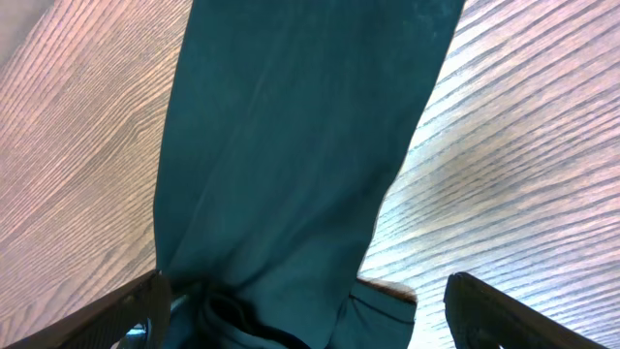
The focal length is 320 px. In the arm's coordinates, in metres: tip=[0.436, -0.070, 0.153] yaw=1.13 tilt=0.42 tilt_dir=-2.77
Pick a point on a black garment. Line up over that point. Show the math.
Black garment: at (304, 79)
Going straight down, the gripper lands at: (370, 190)
Error right in the image ≈ -0.054 m
Error up in the image ≈ 0.086 m
Image right, in the arm's axes = (cos(yaw), sin(yaw)) = (cos(1.13), sin(1.13)) = (0.427, 0.904)
Image up, in the arm's axes = (-sin(yaw), cos(yaw)) = (-0.904, 0.427)
Move = error right × image right + error up × image up = -0.054 × (0.427, 0.904) + 0.086 × (-0.904, 0.427) = (-0.101, -0.012) m
Goal = tip + move = (0.436, -0.070) + (-0.101, -0.012) = (0.335, -0.082) m
Distance to move = √((-0.101)² + (-0.012)²) = 0.102 m
Lined up before the move (within 0.02 m)? 0.102 ≥ 0.02, so no
